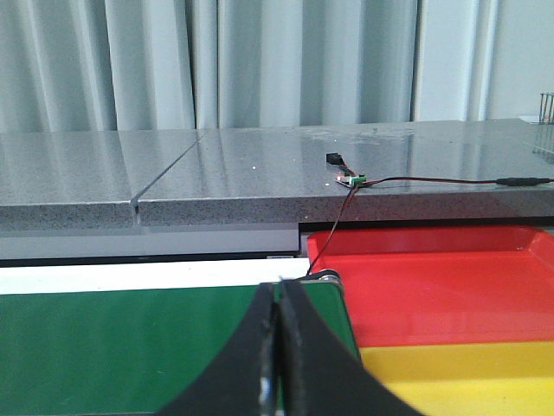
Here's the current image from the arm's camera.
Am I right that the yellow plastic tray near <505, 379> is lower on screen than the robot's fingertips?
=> yes
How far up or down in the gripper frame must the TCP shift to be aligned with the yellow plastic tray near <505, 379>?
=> down 203 mm
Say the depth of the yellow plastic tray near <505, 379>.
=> 368 mm
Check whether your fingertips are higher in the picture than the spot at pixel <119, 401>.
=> yes
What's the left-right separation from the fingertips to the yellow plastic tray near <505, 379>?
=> right 193 mm
